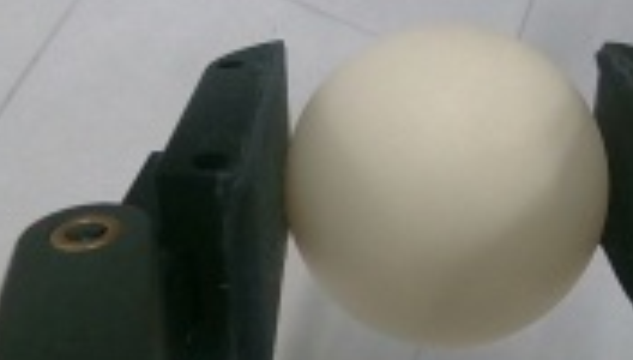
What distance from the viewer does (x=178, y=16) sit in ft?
0.57

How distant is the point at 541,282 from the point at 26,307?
0.158 feet

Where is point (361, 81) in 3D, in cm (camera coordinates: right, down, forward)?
(0.5, -1.0, 8.2)

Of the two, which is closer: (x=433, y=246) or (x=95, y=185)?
(x=433, y=246)

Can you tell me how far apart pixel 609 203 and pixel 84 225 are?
0.06 meters

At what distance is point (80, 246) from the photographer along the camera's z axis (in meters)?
0.07

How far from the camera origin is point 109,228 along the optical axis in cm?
7.5

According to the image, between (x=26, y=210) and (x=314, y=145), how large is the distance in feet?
0.28

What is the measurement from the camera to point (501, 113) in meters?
0.08

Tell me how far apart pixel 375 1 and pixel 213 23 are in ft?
0.12

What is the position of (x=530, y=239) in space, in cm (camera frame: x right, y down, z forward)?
(2.1, 0.6, 7.6)

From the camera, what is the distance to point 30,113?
6.25 inches

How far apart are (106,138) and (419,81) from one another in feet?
0.31

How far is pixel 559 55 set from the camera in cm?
18.2

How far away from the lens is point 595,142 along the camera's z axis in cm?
8.3

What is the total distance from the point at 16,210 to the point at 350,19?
81mm

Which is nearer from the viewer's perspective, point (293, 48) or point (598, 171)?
point (598, 171)

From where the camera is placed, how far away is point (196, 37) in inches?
6.73

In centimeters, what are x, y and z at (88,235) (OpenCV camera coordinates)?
(-2.1, 0.5, 7.5)

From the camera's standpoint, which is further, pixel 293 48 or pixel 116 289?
pixel 293 48

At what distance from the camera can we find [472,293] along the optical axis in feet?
0.25
